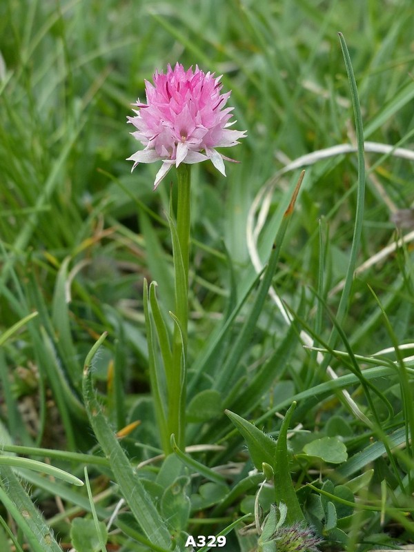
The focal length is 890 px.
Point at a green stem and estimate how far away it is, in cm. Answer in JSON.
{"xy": [181, 310], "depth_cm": 17.0}
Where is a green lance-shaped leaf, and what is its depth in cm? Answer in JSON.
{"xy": [285, 473], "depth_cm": 16.2}
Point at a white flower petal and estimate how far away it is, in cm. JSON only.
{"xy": [145, 156], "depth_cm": 15.4}
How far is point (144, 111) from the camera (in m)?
0.154
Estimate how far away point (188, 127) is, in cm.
15.2
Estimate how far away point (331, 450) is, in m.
0.171
